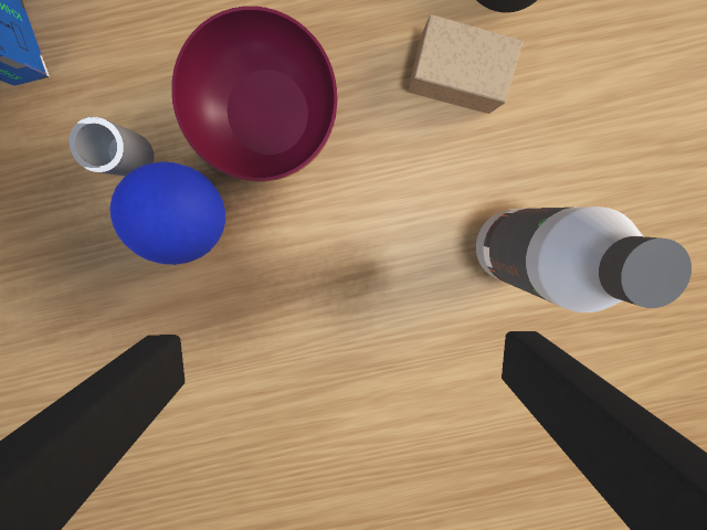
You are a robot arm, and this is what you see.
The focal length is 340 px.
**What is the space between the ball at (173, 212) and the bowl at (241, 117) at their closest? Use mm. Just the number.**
9

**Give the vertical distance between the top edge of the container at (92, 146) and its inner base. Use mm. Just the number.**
30

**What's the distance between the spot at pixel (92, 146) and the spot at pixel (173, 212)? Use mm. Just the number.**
92

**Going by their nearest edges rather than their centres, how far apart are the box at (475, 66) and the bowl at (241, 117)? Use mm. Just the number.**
52

